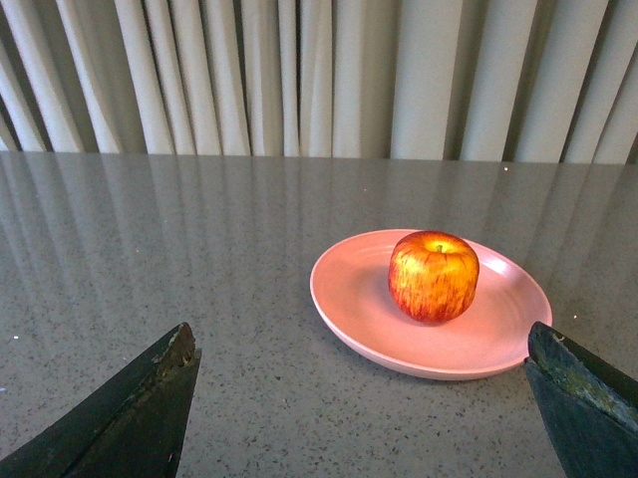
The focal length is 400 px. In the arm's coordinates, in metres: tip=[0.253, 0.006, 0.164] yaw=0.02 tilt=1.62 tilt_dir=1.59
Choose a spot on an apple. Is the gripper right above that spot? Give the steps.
Apple: at (434, 276)
Where the gripper would land: below the image
Offset right in the image ≈ 0.078 m
Offset up in the image ≈ 0.167 m
Image right, in the arm's axes = (cos(yaw), sin(yaw)) = (cos(0.02), sin(0.02)) = (1.000, 0.020)
Image up, in the arm's axes = (-sin(yaw), cos(yaw)) = (-0.020, 1.000)
Move = offset right × image right + offset up × image up = 0.078 × (1.000, 0.020) + 0.167 × (-0.020, 1.000) = (0.075, 0.169) m
Goal = tip + move = (0.253, 0.006) + (0.075, 0.169) = (0.328, 0.175) m
Length of the move = √(0.075² + 0.169²) = 0.185 m
Lined up (within 0.02 m)? 0.185 ≥ 0.02, so no
